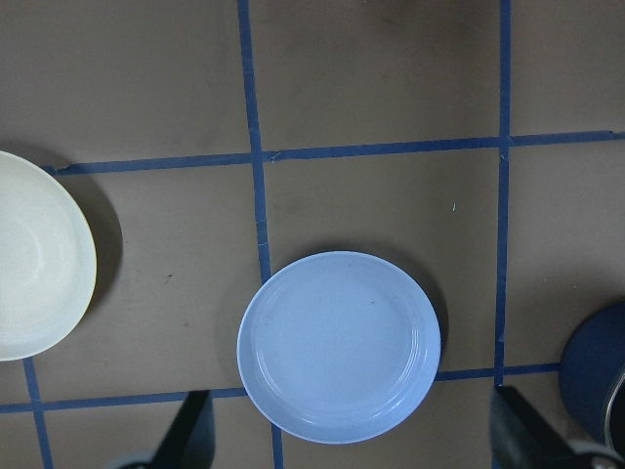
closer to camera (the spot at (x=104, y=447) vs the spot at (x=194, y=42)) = the spot at (x=194, y=42)
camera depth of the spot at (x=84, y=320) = 46 centimeters
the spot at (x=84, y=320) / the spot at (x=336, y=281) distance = 26 centimeters
